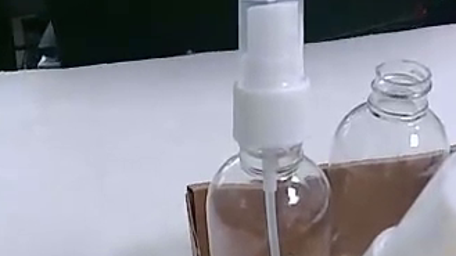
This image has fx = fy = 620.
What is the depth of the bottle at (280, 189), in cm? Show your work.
Actual size ≈ 4.0 cm
Edges: (209, 189), (329, 189)
Apparent size = 329 − 209 = 120 px
Distance = focal length × actual size / apparent size = 620 × 4.0 / 120 = 20.7 cm
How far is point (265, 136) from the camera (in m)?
0.19
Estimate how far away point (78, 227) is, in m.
0.34
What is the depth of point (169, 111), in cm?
42.9
